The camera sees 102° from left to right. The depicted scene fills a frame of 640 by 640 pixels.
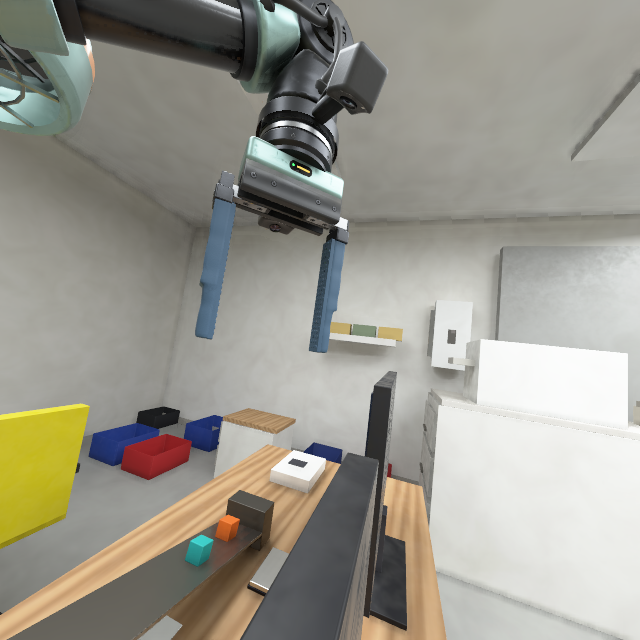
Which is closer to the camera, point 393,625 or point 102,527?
point 393,625

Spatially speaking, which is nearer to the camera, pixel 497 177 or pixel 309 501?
pixel 309 501

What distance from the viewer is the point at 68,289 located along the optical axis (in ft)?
8.70

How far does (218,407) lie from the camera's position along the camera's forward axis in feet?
11.60

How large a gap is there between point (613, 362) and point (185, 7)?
2.45 metres

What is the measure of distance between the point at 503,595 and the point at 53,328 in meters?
4.22

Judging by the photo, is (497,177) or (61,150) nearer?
(497,177)

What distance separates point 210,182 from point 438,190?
2.42 m

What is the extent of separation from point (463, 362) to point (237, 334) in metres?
2.81

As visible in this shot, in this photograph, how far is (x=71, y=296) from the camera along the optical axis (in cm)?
268.1

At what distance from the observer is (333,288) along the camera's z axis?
221mm

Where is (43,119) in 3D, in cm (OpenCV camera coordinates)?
(-31.1, -22.6, 28.8)

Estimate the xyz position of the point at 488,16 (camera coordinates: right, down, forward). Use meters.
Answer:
(0.804, -1.447, 1.221)

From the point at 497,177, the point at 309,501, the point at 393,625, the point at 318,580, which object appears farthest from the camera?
the point at 497,177

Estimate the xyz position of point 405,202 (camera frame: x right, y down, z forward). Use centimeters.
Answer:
(92.0, -126.5, 275.5)

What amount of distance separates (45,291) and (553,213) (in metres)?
5.12

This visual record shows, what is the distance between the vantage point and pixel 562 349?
5.547ft

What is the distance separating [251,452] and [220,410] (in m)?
1.40

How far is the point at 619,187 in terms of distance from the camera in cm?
216.1

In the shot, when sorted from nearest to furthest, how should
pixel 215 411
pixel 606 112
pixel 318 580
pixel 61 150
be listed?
1. pixel 318 580
2. pixel 606 112
3. pixel 61 150
4. pixel 215 411

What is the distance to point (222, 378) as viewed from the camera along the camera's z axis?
3.58 metres

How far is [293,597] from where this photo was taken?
0.363 ft

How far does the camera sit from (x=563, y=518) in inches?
59.77
